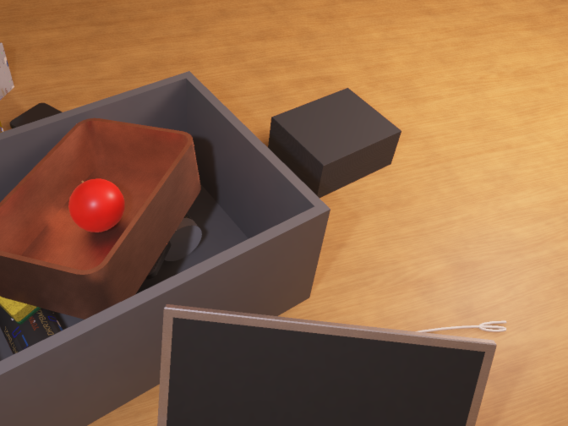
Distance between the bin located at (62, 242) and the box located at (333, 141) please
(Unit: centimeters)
Looks like 41.8 cm.

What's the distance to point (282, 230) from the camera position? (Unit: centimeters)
Close to 62.8 cm.

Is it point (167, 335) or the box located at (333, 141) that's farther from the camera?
The box located at (333, 141) is the more distant one.

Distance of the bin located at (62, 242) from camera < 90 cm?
Yes.

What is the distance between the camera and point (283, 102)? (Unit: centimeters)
Approximately 105.9 cm.

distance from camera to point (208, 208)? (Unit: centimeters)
I'd say 86.4 cm.

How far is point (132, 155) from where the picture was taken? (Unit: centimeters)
Close to 74.0 cm.

